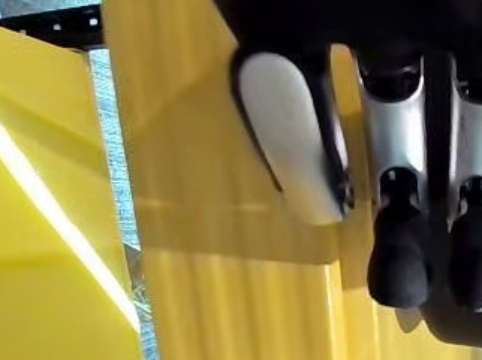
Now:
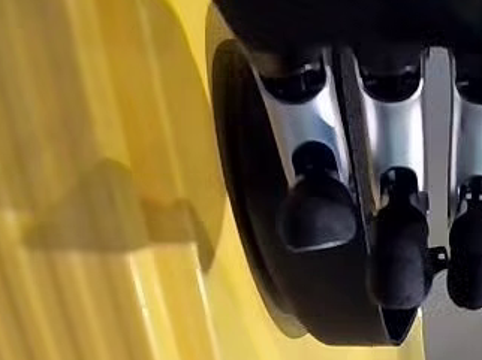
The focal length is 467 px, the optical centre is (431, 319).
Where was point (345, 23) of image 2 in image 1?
on the gripper
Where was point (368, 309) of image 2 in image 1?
out of view
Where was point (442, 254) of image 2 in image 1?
on the gripper
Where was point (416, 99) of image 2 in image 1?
on the gripper
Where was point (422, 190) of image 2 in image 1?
on the gripper
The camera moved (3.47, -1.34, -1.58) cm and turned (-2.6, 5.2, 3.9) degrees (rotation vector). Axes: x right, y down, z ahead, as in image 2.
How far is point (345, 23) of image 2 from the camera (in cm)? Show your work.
Same point in image 1: it moves with the camera, so can't triangulate
Estimated depth ≈ 6.5 cm
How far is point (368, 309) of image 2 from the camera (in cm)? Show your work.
Same point in image 1: out of view, so can't triangulate
Estimated depth ≈ 16.1 cm
